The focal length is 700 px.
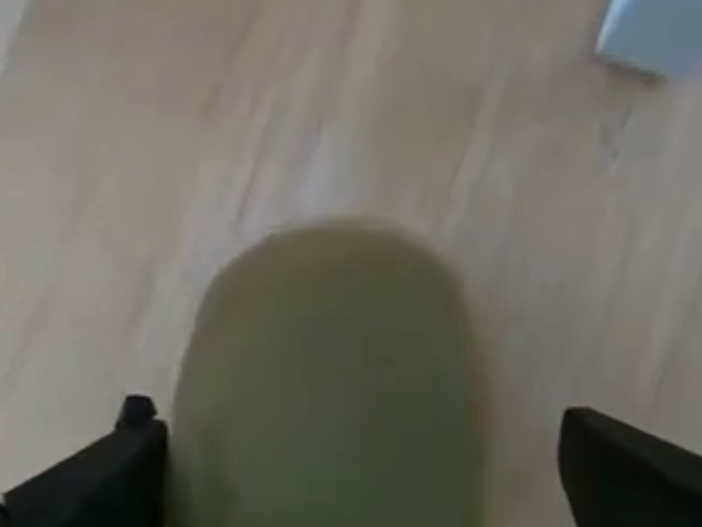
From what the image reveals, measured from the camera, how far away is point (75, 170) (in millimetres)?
136

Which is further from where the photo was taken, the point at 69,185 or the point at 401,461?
the point at 69,185

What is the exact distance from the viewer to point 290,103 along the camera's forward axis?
0.135m

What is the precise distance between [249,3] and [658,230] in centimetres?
8.8

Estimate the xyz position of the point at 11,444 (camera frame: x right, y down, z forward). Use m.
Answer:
(-0.067, 0.036, 0.130)

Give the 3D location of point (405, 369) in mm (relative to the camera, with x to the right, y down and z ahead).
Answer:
(9, 17, 112)

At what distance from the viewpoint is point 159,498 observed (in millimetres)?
94

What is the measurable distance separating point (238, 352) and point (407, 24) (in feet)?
0.234

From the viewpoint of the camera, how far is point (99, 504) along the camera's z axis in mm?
74

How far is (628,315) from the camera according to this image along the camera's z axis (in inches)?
4.98

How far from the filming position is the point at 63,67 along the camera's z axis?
140 millimetres

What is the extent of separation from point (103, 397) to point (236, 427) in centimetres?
4.2

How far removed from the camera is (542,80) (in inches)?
5.24

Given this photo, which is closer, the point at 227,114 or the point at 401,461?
the point at 401,461

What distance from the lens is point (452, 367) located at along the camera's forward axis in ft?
0.391

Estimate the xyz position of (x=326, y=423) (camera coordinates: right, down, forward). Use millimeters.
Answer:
(-4, 24, 103)

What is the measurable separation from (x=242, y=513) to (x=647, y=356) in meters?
0.076

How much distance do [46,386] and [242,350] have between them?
0.050 m

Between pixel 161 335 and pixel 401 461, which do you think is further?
pixel 161 335

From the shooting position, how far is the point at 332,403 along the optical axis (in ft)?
0.341

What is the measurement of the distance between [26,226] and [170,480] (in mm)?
66
